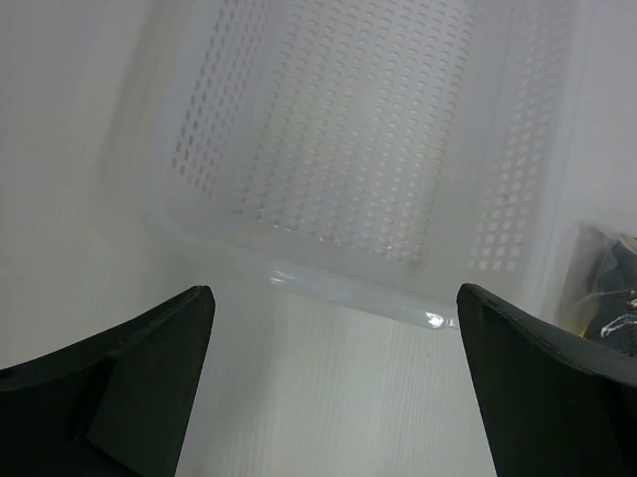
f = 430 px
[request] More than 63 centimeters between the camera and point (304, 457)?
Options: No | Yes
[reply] No
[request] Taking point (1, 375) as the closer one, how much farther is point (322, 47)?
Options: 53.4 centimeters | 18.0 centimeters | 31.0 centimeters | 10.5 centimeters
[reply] 31.0 centimeters
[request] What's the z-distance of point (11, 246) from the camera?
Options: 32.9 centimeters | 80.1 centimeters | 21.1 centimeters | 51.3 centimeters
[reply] 32.9 centimeters
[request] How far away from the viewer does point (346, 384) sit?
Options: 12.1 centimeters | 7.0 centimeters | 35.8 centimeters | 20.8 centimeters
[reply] 35.8 centimeters
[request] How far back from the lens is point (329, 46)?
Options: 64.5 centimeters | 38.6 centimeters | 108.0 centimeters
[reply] 38.6 centimeters
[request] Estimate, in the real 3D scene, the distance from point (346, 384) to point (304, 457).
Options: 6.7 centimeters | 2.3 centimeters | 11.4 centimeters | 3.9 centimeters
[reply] 6.7 centimeters
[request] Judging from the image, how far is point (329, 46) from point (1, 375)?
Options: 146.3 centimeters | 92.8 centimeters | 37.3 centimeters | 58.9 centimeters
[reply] 37.3 centimeters
